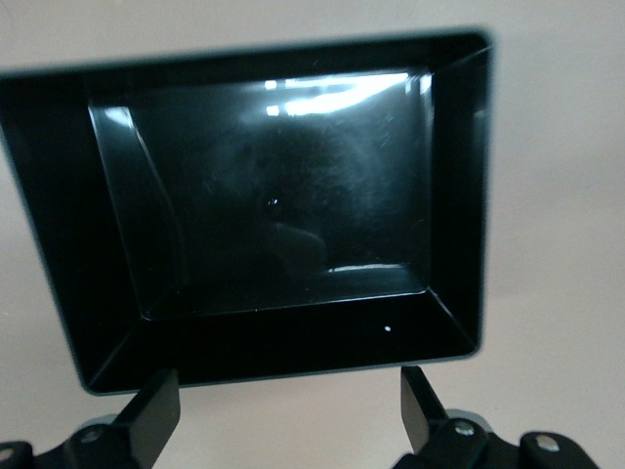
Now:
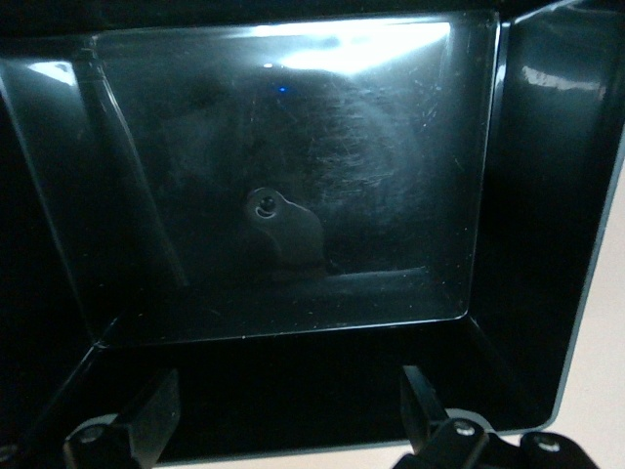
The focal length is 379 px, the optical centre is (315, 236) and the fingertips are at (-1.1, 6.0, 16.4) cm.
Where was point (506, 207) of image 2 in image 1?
[444, 199]
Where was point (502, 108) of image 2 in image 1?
[436, 131]
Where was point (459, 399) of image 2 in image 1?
[420, 341]
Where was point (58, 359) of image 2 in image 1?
[118, 322]
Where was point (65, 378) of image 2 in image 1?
[121, 340]
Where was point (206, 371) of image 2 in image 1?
[228, 332]
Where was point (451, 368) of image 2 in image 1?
[415, 324]
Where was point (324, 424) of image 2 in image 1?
[316, 358]
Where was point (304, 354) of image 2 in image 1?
[302, 319]
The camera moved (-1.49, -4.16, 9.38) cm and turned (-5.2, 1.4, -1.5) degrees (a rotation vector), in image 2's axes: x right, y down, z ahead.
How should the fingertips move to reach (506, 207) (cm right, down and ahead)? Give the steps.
Match in image 1: (444, 199)
Lens distortion: small
Corrected for the turn = (444, 199) rotated by (5.2, -1.4, 1.5) degrees = (437, 168)
Shift in x = 437 - 506 = -69 px
Pixels from centre = 437 - 315 = 122 px
Depth = (focal length * move right - pixels from centre * move ahead) / shift = (379 * (-1.49) - 122 * 9.38) / (-69) = (-564.71 - 1144.36) / (-69) = -1709.07 / (-69) = 24.8 cm
Right of the camera = (x - centre x) * depth / focal length = (506 - 315) * 24.8 / 379 = 12.5 cm
Down from the camera = (y - centre y) * depth / focal length = (207 - 236) * 24.8 / 379 = -1.9 cm
From the fingertips = (right, down, depth) - fingertips = (12.5, -1.9, 24.8) - (-1.1, 6.0, 16.4) = (13.6, -7.9, 8.4) cm
Would closing now pinch that exact spot? no
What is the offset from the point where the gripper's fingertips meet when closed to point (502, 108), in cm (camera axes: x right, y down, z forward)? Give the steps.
Match in image 1: (436, 131)
Lens distortion: small
Corrected for the turn = (436, 131) rotated by (5.2, -1.4, 1.5) degrees = (432, 97)
Shift in x = 432 - 502 = -70 px
Pixels from centre = 432 - 315 = 117 px
Depth = (focal length * move right - pixels from centre * move ahead) / shift = (379 * (-1.49) - 117 * 9.38) / (-70) = (-564.71 - 1097.46) / (-70) = -1662.17 / (-70) = 23.7 cm
Right of the camera = (x - centre x) * depth / focal length = (502 - 315) * 23.7 / 379 = 11.7 cm
Down from the camera = (y - centre y) * depth / focal length = (108 - 236) * 23.7 / 379 = -8.0 cm
From the fingertips = (right, down, depth) - fingertips = (11.7, -8.0, 23.7) - (-1.1, 6.0, 16.4) = (12.8, -14.0, 7.3) cm
Would closing now pinch that exact spot? no
